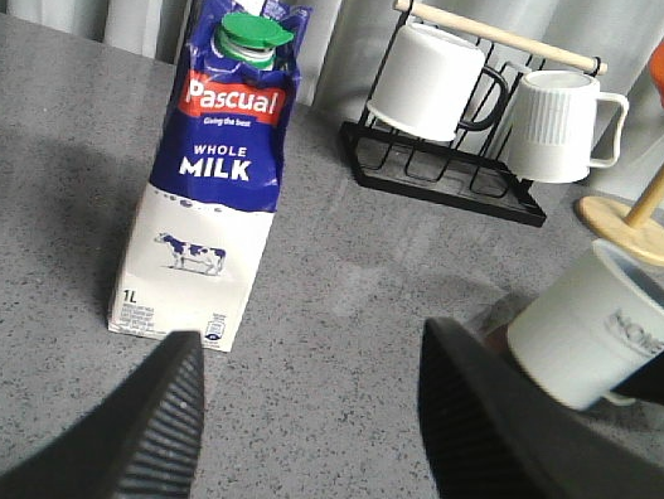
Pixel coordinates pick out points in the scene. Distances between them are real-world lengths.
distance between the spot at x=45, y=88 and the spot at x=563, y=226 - 22.8 in
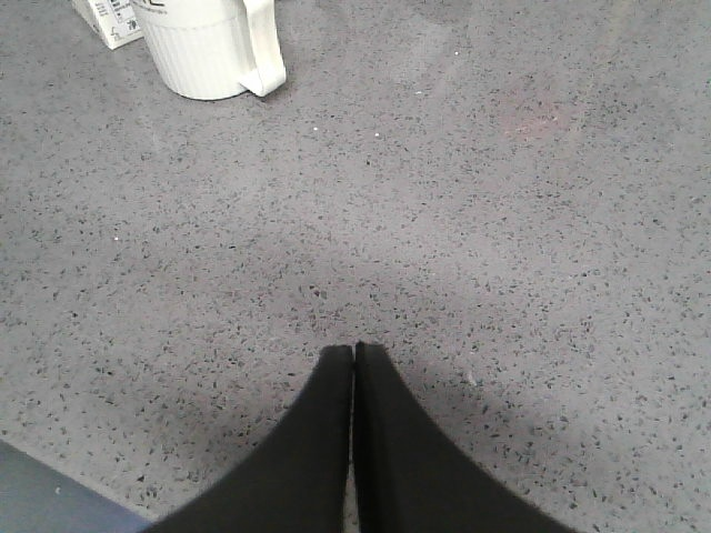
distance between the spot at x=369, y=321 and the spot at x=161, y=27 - 8.3 in
